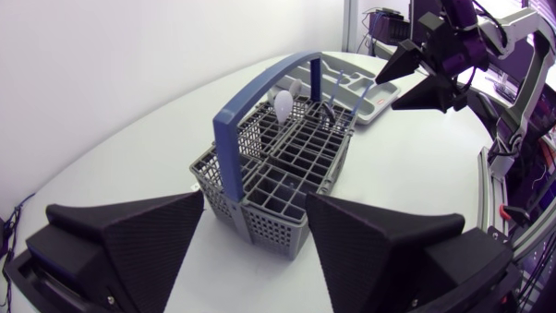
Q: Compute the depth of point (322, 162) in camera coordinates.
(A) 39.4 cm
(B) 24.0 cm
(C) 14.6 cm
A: B
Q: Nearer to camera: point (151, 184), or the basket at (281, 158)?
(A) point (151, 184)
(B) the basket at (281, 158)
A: B
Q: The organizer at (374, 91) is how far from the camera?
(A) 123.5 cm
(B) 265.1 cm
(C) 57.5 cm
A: C
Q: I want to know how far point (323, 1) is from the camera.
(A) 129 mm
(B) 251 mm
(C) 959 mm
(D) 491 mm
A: C
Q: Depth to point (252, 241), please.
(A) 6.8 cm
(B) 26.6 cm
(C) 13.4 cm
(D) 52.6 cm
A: B
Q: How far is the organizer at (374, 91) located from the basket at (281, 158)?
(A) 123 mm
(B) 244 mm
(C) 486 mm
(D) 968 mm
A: C
